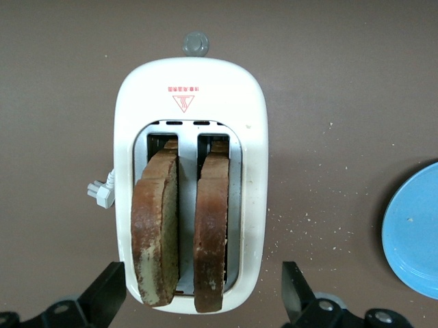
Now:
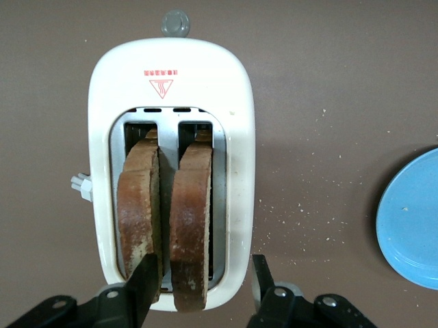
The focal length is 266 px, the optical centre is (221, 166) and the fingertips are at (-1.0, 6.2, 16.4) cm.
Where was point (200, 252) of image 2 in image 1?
[222, 254]
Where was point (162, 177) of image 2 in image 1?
[180, 185]
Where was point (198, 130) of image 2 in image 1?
[213, 142]
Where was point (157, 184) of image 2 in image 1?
[173, 191]
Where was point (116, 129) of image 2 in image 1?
[140, 140]
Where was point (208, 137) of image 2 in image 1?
[223, 148]
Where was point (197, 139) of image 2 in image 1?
[213, 149]
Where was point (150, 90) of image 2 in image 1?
[173, 105]
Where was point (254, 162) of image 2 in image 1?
[267, 173]
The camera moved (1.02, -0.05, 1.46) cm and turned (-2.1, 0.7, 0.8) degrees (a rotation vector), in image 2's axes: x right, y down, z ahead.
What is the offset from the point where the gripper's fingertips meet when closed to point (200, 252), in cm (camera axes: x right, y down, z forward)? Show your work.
In image 1: (222, 254)
Lens distortion: small
With the camera's turn undone = (222, 254) rotated by (2.1, -0.7, -0.8) degrees = (220, 243)
Shift in x = 220 - 200 = 20 px
Pixels from centre = 220 - 221 = -1 px
Depth = (focal length * move right - pixels from centre * move ahead) / shift = (266 * 1.02 - (-1) * 1.46) / 20 = (271.32 - (-1.46)) / 20 = 272.78 / 20 = 13.6 cm
Right of the camera = (x - centre x) * depth / focal length = (200 - 221) * 13.6 / 266 = -1.1 cm
Down from the camera = (y - centre y) * depth / focal length = (252 - 166) * 13.6 / 266 = 4.4 cm
Offset = (right, down, depth) - fingertips = (-1.1, 4.4, 13.6) - (-1.0, 6.2, 16.4) = (-0.1, -1.8, -2.8) cm
Between the fingers? no
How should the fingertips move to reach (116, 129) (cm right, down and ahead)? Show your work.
In image 1: (140, 140)
Lens distortion: small
With the camera's turn undone = (140, 140) rotated by (2.1, -0.7, -0.8) degrees = (136, 131)
Shift in x = 136 - 116 = 20 px
Pixels from centre = 136 - 221 = -85 px
Depth = (focal length * move right - pixels from centre * move ahead) / shift = (266 * 1.02 - (-85) * 1.46) / 20 = (271.32 - (-124.1)) / 20 = 395.42 / 20 = 19.8 cm
Right of the camera = (x - centre x) * depth / focal length = (116 - 221) * 19.8 / 266 = -7.8 cm
Down from the camera = (y - centre y) * depth / focal length = (129 - 166) * 19.8 / 266 = -2.8 cm
Offset = (right, down, depth) - fingertips = (-7.8, -2.8, 19.8) - (-1.0, 6.2, 16.4) = (-6.8, -9.0, 3.4) cm
Between the fingers? no
